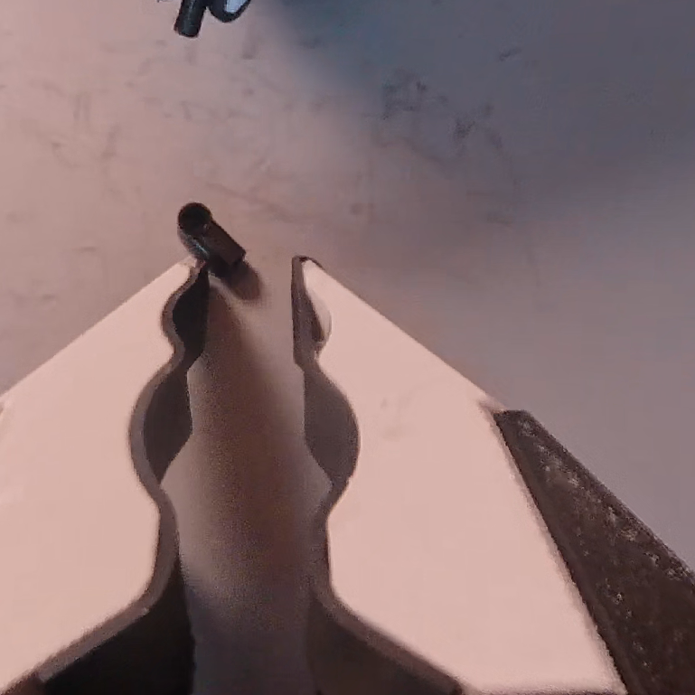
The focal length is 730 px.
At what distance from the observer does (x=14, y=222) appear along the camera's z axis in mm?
147

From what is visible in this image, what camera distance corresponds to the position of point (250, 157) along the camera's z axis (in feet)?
0.528

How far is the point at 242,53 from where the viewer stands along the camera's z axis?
0.165m

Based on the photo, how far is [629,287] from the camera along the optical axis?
0.572ft

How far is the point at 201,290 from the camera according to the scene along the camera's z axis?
0.139 meters

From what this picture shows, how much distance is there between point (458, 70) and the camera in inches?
6.91

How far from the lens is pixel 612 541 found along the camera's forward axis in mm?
82

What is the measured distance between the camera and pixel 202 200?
15.7 cm
